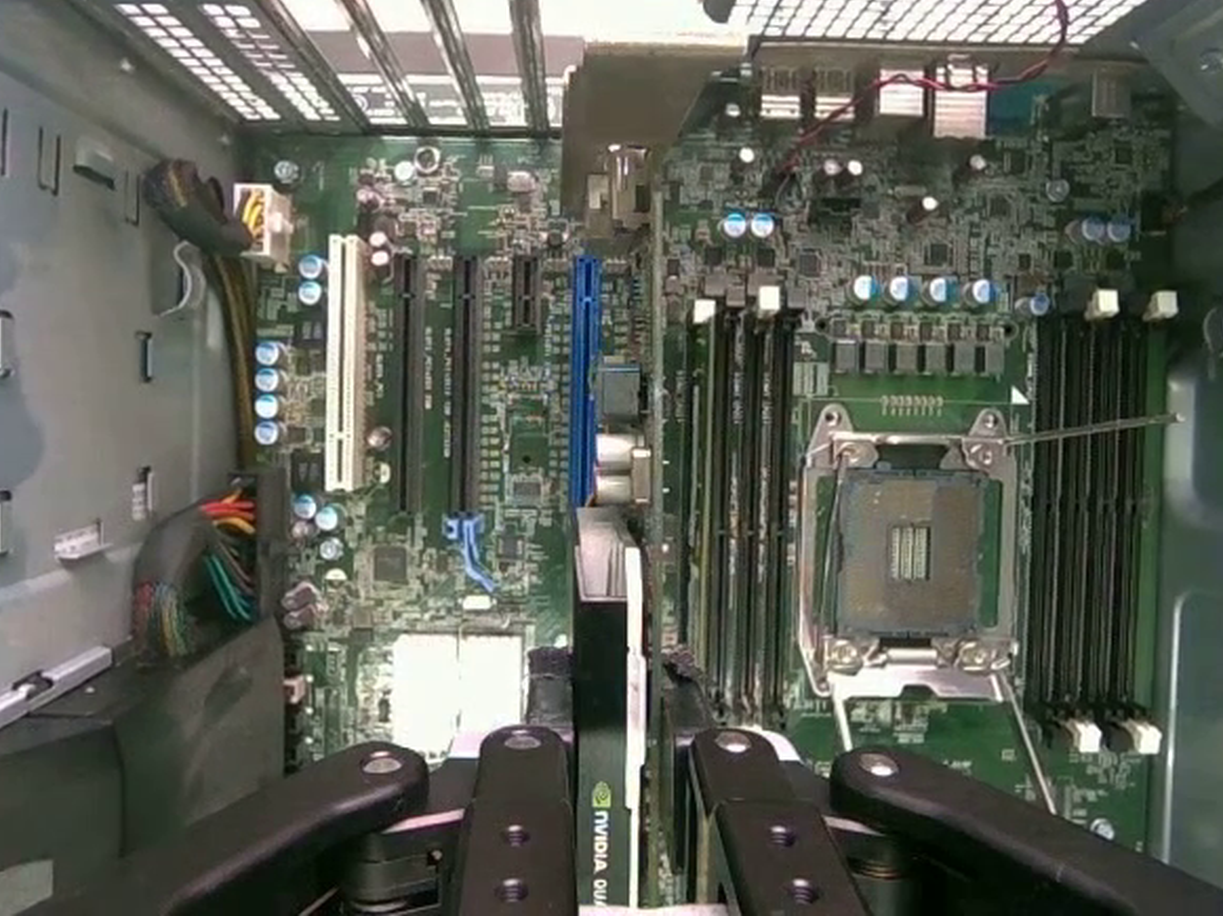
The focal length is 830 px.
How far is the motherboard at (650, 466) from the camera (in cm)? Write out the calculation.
True size ~ 30.9 cm
Edges: (283, 466), (1158, 466)
Size in pixels = 1158 - 283 = 875 px
Distance = focal length * true size / size in pixels = 830 * 30.9 / 875 = 29.3 cm
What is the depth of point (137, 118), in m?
0.223
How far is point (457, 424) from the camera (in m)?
0.289
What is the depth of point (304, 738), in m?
0.293
